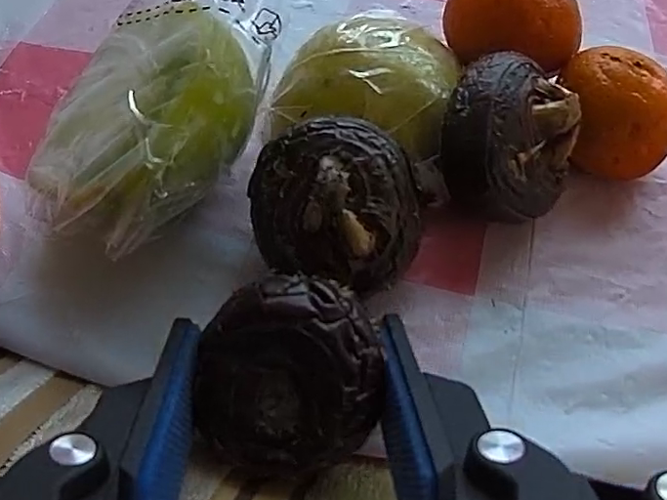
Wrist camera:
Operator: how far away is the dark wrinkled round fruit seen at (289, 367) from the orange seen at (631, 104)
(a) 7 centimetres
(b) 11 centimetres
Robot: b
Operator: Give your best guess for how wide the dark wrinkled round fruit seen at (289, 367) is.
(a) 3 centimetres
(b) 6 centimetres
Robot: a
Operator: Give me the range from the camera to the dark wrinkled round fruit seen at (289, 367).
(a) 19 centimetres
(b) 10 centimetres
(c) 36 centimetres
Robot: b
